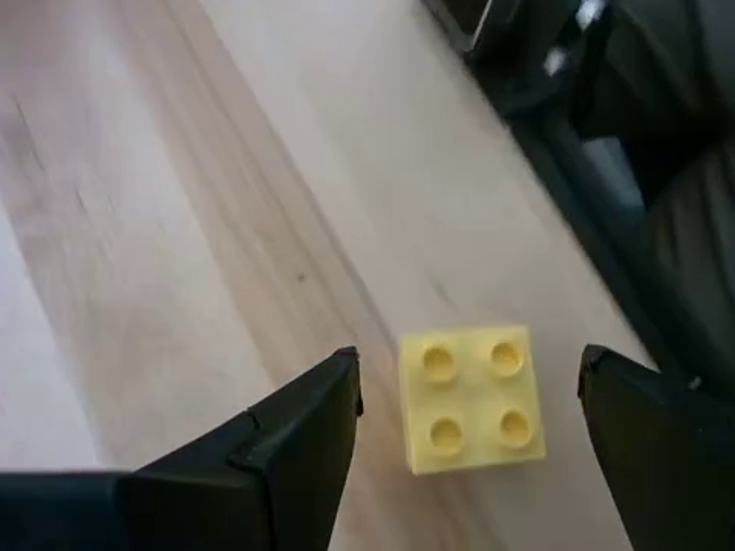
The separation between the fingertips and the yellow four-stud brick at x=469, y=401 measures 0.5 inches.
